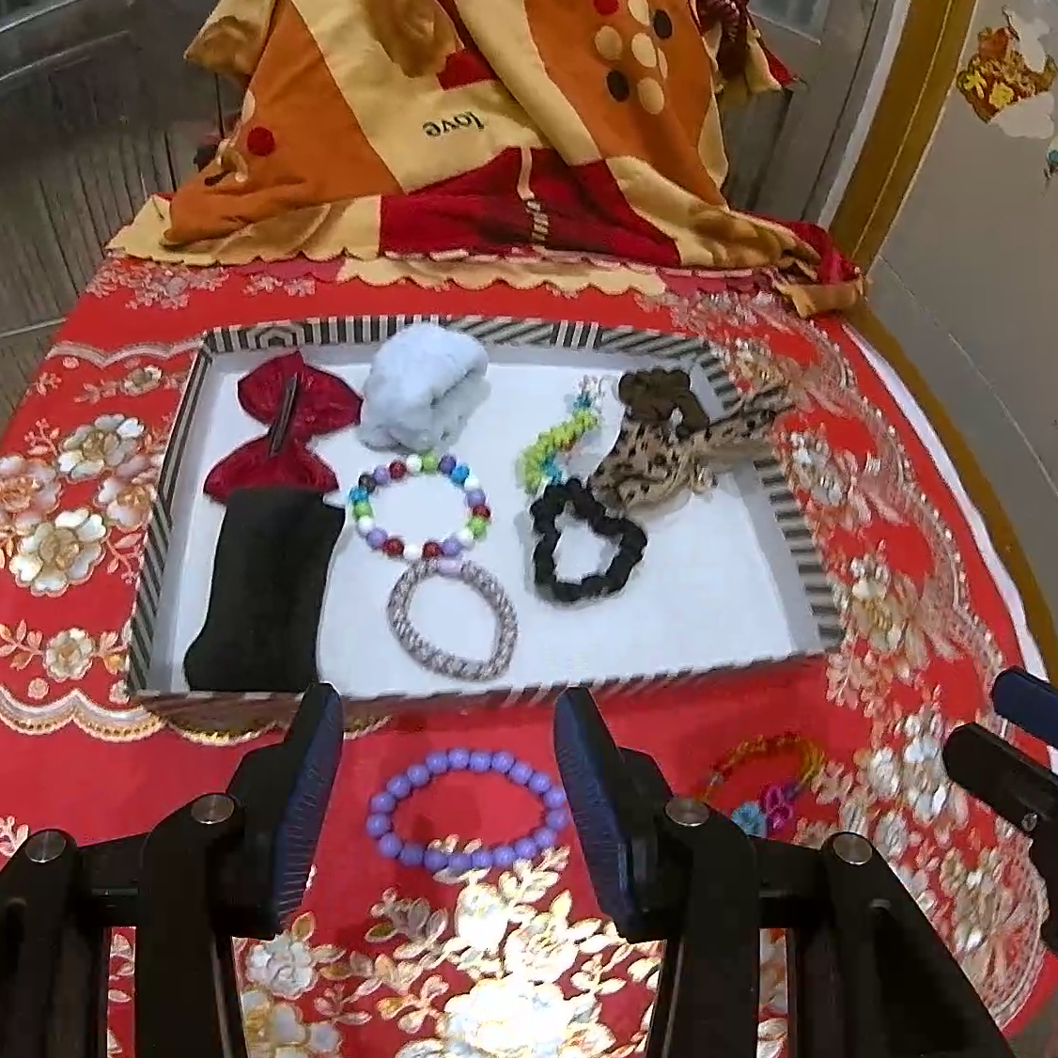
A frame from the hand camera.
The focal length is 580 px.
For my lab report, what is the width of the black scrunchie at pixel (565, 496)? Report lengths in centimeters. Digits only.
5.8
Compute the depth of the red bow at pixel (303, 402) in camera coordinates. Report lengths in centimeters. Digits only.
30.8
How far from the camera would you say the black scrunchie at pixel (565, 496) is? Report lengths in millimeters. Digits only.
281
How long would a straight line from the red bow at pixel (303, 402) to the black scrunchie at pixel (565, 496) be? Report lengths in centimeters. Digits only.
15.1
